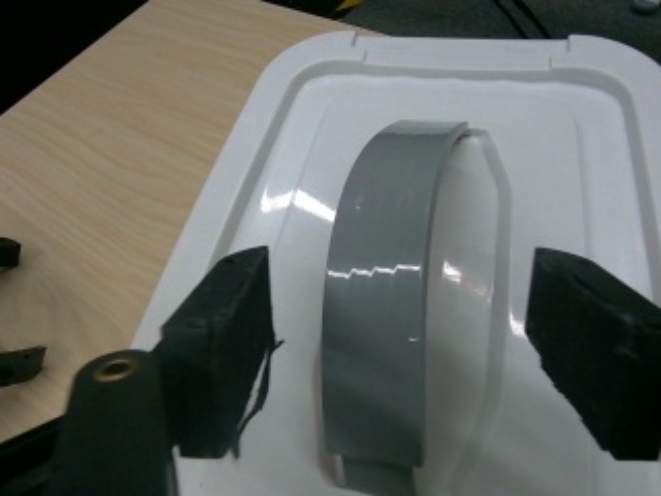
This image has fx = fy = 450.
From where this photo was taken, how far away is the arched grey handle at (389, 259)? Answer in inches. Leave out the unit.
4.2
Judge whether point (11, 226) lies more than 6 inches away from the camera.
Yep.
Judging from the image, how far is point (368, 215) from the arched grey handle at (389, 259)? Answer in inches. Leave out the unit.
0.5
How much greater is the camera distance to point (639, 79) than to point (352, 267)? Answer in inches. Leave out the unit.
2.1
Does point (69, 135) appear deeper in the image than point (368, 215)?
Yep.
